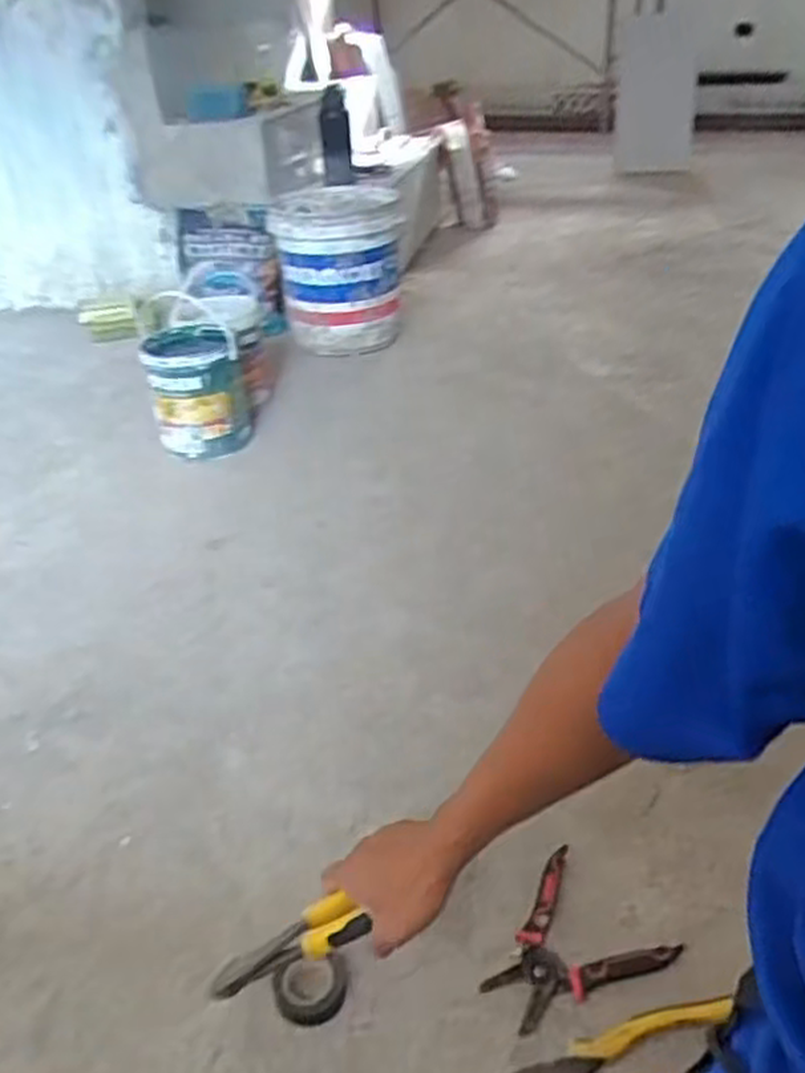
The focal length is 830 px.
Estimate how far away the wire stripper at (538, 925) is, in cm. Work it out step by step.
Edges: (480, 991), (682, 945)
Real size ≈ 18.0 cm
Apparent size = sqrt((682 - 480)^2 + (991 - 945)^2) = 207 px
Depth = focal length * real size / apparent size = 830 * 18.0 / 207 = 72.2 cm
